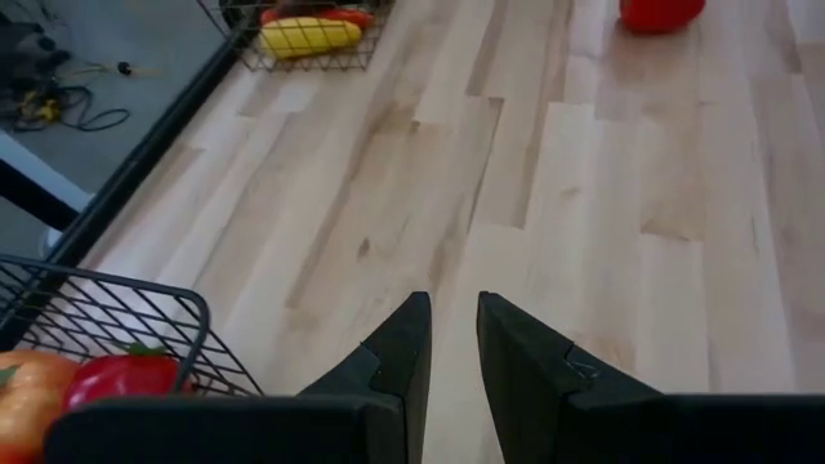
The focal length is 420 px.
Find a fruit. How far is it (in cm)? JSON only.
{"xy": [35, 373], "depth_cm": 28.0}
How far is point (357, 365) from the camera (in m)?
0.067
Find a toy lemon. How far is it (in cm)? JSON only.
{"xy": [297, 38], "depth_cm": 49.6}
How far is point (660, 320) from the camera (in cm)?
28.7
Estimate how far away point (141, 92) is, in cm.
210.9
